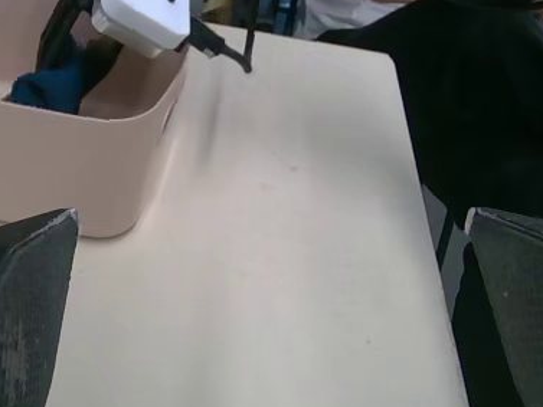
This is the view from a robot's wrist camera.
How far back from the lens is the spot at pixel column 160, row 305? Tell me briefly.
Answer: The distance from the camera to the spot at pixel column 160, row 305 is 32.8 centimeters.
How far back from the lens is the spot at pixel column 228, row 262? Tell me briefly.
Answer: The distance from the camera to the spot at pixel column 228, row 262 is 36.3 centimeters.
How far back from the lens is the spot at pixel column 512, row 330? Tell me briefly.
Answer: The distance from the camera to the spot at pixel column 512, row 330 is 9.1 centimeters.
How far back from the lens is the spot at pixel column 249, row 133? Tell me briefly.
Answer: The distance from the camera to the spot at pixel column 249, row 133 is 47.8 centimeters.
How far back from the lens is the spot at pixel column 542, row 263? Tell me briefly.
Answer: The distance from the camera to the spot at pixel column 542, row 263 is 8.2 centimeters.
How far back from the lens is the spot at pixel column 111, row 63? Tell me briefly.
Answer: The distance from the camera to the spot at pixel column 111, row 63 is 39.6 centimeters.
